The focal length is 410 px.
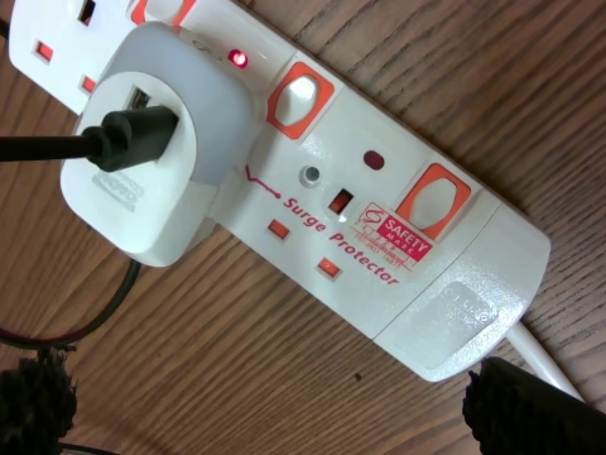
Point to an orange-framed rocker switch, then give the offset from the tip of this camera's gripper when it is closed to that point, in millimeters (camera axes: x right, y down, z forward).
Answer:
(302, 97), offset (5, -76, 36)

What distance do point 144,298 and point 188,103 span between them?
0.13m

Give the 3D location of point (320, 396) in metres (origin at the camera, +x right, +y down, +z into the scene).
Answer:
(0.008, 0.081, 0.198)

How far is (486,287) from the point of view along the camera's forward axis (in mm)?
133

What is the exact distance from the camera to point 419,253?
135 mm

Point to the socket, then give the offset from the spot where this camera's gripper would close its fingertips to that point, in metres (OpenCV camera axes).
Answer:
[385, 216], offset (0.032, -0.038, 0.039)

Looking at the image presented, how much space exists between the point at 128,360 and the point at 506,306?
18.8 cm

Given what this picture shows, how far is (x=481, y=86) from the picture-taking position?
0.14m

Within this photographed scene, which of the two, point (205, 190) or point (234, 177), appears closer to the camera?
point (205, 190)

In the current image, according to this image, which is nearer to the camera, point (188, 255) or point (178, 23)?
point (178, 23)

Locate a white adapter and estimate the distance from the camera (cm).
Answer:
(152,177), 10.8 cm

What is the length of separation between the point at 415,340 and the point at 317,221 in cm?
5.4

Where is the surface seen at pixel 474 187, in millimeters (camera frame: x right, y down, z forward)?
(53, -12, 130)

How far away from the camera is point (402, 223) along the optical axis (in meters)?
0.13

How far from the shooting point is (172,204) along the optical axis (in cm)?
11.0

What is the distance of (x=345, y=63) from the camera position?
0.480 ft

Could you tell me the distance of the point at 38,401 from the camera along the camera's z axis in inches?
3.04

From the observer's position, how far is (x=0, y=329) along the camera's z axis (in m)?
0.23

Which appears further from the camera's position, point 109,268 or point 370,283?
point 109,268

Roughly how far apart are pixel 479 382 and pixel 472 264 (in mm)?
43
